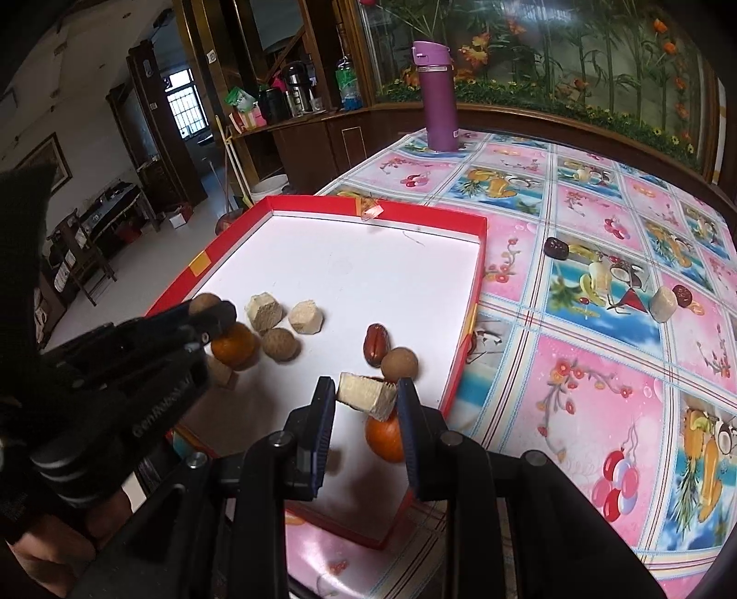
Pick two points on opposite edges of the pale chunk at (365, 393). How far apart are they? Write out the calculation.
True size ≈ 1.5 cm
Opposite edges: (360, 411), (371, 377)
Size in the image = sqrt((371 - 360)^2 + (411 - 377)^2) = 36 px
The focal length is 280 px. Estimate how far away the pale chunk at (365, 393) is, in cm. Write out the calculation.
Distance = focal length * true size / size in the image = 280 * 1.5 / 36 = 11.7 cm
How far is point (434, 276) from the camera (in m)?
0.226
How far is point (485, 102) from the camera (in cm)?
93.1
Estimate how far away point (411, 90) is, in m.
1.055
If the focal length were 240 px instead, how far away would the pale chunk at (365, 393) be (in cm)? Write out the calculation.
Distance = focal length * true size / size in the image = 240 * 1.5 / 36 = 10.0 cm
